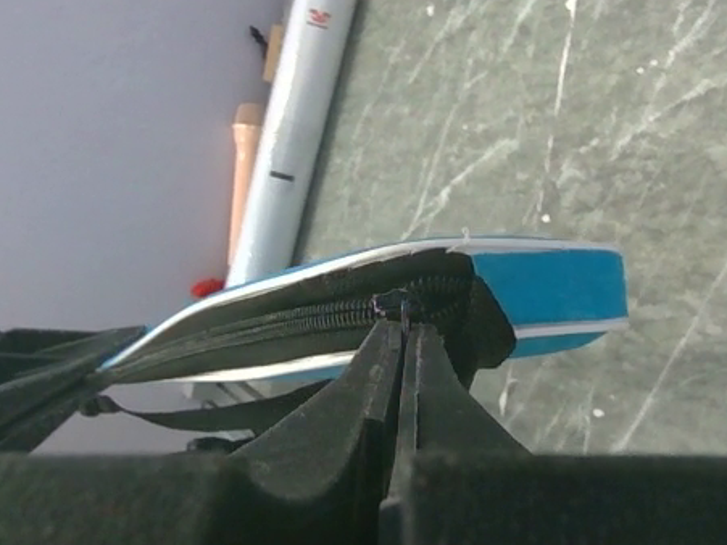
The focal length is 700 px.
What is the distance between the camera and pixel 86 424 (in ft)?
2.987

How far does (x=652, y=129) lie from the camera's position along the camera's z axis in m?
0.431

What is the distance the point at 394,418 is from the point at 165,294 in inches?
34.88

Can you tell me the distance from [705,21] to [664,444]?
0.259m

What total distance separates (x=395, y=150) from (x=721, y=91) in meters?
0.330

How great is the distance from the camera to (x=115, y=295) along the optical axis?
908mm

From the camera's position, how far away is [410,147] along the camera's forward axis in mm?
649

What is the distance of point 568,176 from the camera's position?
48.5 centimetres

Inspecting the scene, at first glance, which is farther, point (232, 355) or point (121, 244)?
point (121, 244)

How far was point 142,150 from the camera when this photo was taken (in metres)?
0.895

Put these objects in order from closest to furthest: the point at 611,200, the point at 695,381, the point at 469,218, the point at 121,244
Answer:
the point at 695,381 → the point at 611,200 → the point at 469,218 → the point at 121,244

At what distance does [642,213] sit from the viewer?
43.2 cm

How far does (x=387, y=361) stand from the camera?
0.113 metres

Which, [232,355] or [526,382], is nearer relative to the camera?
[232,355]

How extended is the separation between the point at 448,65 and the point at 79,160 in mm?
481

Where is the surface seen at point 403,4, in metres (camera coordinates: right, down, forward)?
(0.040, -0.265, 0.680)

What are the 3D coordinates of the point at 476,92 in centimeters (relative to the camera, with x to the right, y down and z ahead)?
(9.5, -15.1, 57.7)

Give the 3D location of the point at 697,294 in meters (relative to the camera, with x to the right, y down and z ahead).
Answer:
(0.197, 0.013, 0.396)

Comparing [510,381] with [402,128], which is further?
[402,128]

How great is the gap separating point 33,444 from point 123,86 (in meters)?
0.598

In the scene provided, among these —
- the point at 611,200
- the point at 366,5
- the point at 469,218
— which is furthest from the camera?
the point at 366,5

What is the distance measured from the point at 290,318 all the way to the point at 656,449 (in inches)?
12.34

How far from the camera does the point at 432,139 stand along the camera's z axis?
62.1cm
